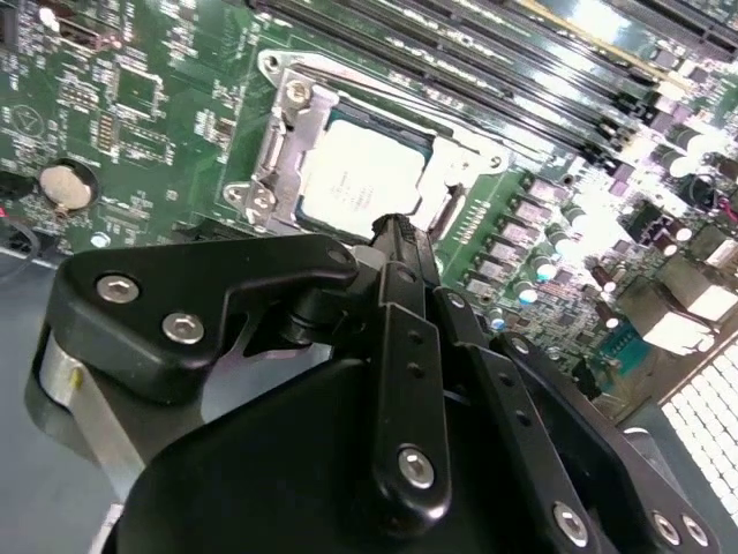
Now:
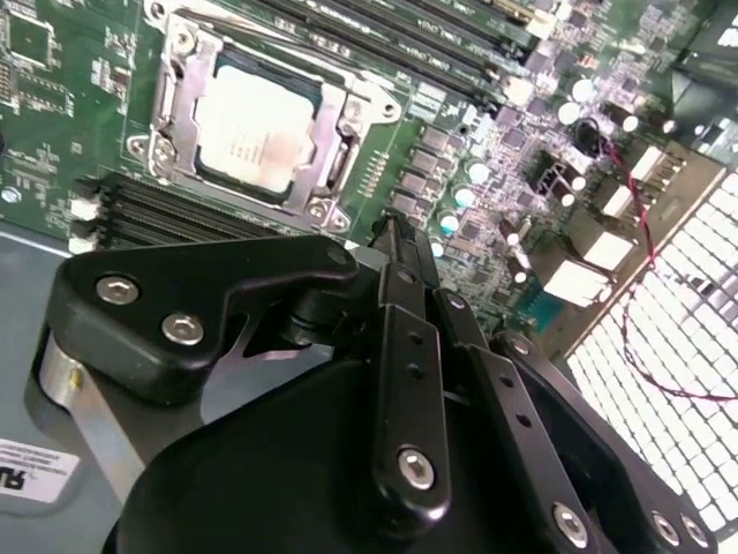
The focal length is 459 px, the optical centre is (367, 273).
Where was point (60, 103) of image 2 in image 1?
[160, 152]
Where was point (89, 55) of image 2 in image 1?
[195, 107]
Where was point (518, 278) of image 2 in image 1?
[610, 324]
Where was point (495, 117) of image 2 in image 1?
[612, 173]
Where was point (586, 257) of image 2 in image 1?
[689, 308]
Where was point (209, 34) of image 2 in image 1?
[324, 88]
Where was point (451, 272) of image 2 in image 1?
[538, 315]
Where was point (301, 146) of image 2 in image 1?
[407, 196]
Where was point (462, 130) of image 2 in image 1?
[567, 181]
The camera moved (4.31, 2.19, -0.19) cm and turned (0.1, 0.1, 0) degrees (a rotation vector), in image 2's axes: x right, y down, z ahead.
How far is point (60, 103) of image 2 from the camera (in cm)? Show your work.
Match in image 1: (160, 152)
Lens distortion: small
Corrected for the turn = (160, 152) rotated by (-0.1, -0.1, 0) degrees = (159, 153)
Parallax in x = 159 - 60 = 99 px
Pixels from centre = 159 - 367 = -208 px
Depth = (focal length · move right - pixels from centre · move ahead) / parallax = (459 · 4.31 - (-208) · (-0.19)) / 99 = (1978.29 - 39.52) / 99 = 1938.77 / 99 = 19.6 cm
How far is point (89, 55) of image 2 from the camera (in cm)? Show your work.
Match in image 1: (195, 107)
Lens distortion: small
Corrected for the turn = (195, 107) rotated by (-0.1, -0.1, 0) degrees = (194, 108)
Parallax in x = 194 - 89 = 105 px
Pixels from centre = 194 - 367 = -173 px
Depth = (focal length · move right - pixels from centre · move ahead) / parallax = (459 · 4.31 - (-173) · (-0.19)) / 105 = (1978.29 - 32.87) / 105 = 1945.42 / 105 = 18.5 cm
